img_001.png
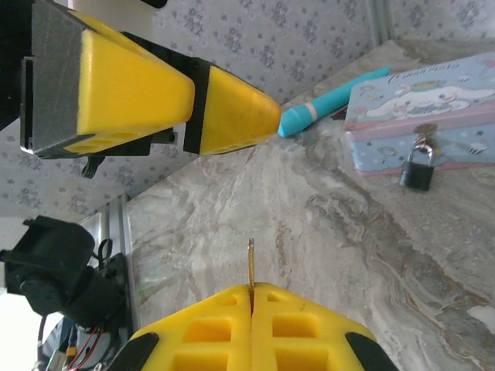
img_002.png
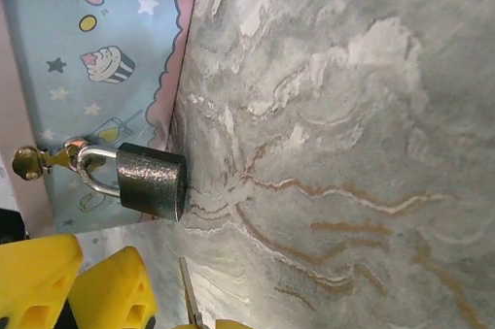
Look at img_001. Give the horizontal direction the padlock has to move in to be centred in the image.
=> left
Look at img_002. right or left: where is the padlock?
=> left
